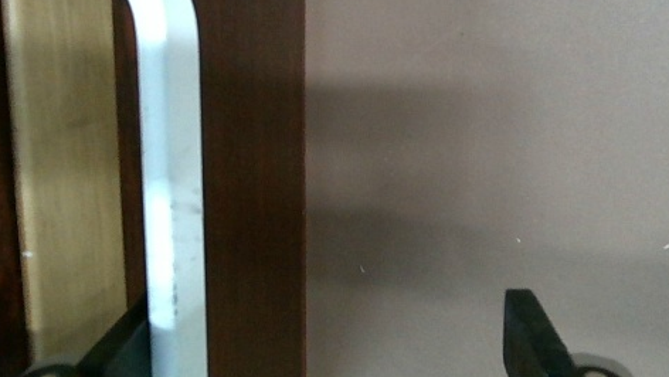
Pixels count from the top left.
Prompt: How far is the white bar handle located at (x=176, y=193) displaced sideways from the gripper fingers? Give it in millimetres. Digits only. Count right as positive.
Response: -33

